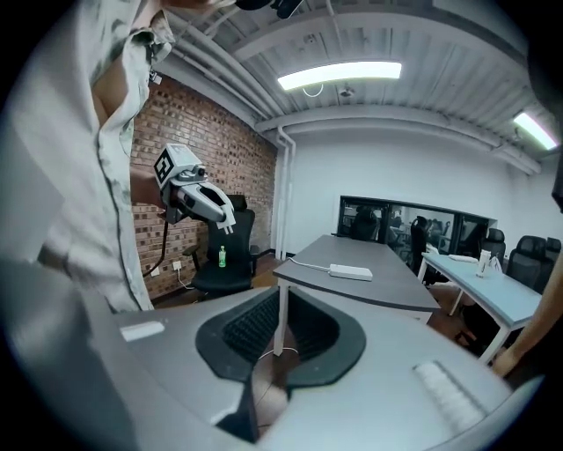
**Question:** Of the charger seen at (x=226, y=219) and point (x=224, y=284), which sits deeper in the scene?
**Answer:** point (x=224, y=284)

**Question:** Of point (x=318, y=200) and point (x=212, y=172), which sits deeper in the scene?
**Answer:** point (x=318, y=200)

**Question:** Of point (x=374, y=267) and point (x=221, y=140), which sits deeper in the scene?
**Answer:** point (x=221, y=140)

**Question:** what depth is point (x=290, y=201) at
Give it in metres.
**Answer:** 2.30 meters

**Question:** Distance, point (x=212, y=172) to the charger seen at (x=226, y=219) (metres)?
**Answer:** 1.52 meters

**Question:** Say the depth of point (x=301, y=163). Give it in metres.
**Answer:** 2.33 meters

